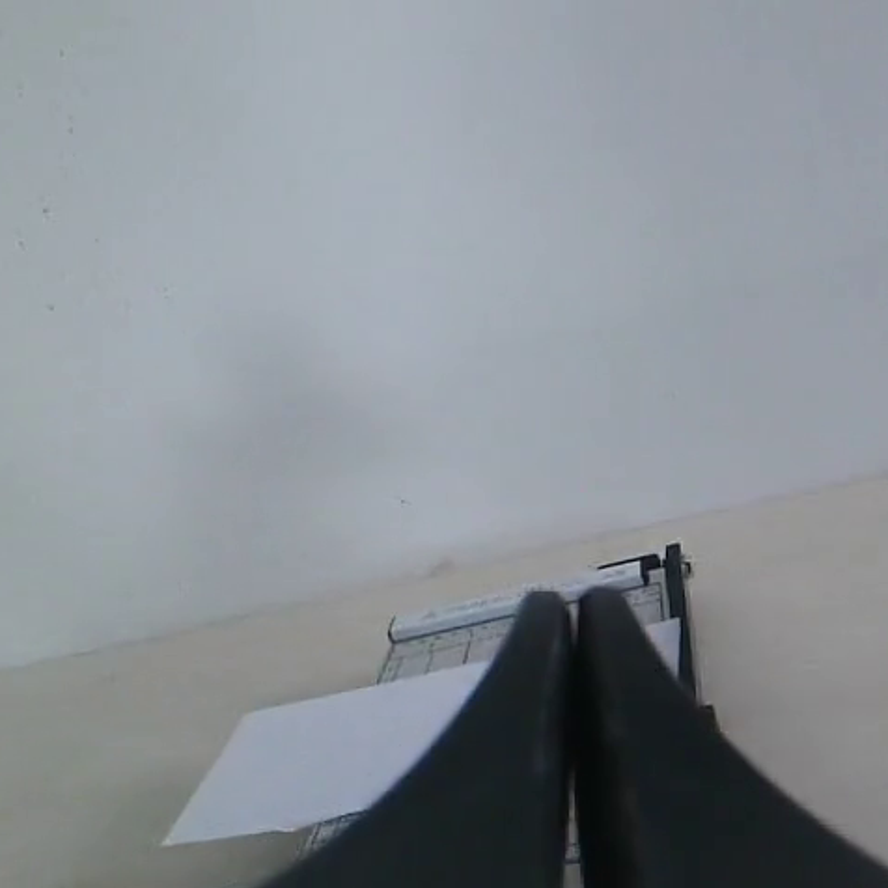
Input: is the small grey gridded trimmer board at x=465, y=644 left or right of the paper at x=305, y=763 in this picture?
Output: Right.
Input: If the gripper were moved 65 centimeters forward, would its fingertips stop short of the paper at x=305, y=763? Answer yes or no.
Output: No.
